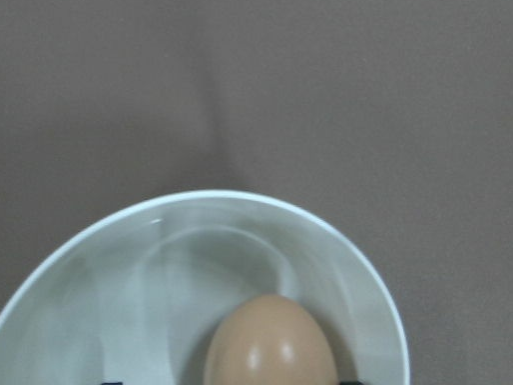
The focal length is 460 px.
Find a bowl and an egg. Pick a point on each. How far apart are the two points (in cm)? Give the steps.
Bowl: pixel (125, 305), depth ≈ 17.1 cm
Egg: pixel (269, 342), depth ≈ 14.7 cm
Gap across the image ≈ 5.0 cm
Depth gap = 17.1 − 14.7 = 2.4 cm
Distance = √(gap across the image² + depth gap²) = √(5.0² + 2.4²) = 5.5 cm
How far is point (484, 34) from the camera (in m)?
0.18
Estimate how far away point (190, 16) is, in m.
0.18
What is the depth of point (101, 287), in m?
0.17
